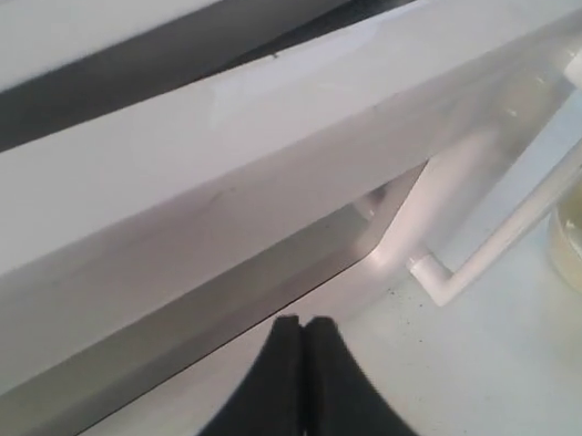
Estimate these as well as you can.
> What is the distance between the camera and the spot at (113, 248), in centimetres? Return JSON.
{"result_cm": 12}
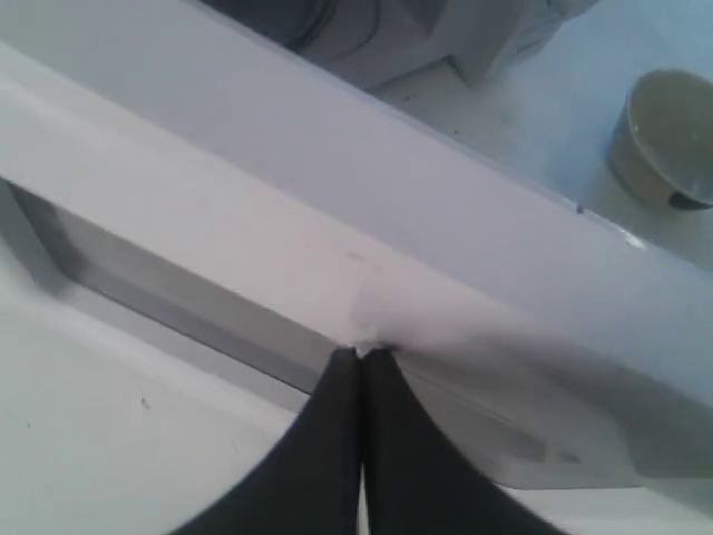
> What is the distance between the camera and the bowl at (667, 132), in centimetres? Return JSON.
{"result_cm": 47}
